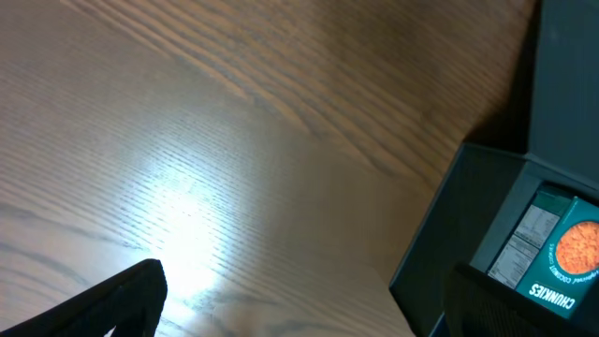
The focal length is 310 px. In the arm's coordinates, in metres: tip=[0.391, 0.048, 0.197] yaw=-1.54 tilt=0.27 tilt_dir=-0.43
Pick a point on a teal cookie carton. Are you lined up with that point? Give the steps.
Teal cookie carton: pixel (558, 279)
Going straight down, the gripper lands at: (274, 158)
Offset right in the picture ≈ 0.281 m
Offset up in the picture ≈ -0.118 m
Picture right, in the arm's axes = (cos(yaw), sin(yaw)) = (cos(-1.54), sin(-1.54)) = (0.031, -1.000)
Picture up, in the arm's axes = (-sin(yaw), cos(yaw)) = (1.000, 0.031)
Move = offset right × picture right + offset up × picture up = 0.281 × (0.031, -1.000) + (-0.118) × (1.000, 0.031) = (-0.109, -0.285) m
Goal = tip + move = (0.391, 0.048) + (-0.109, -0.285) = (0.282, -0.237) m
Length of the move = √((-0.109)² + (-0.285)²) = 0.305 m
Lined up (within 0.02 m)? 0.305 ≥ 0.02, so no
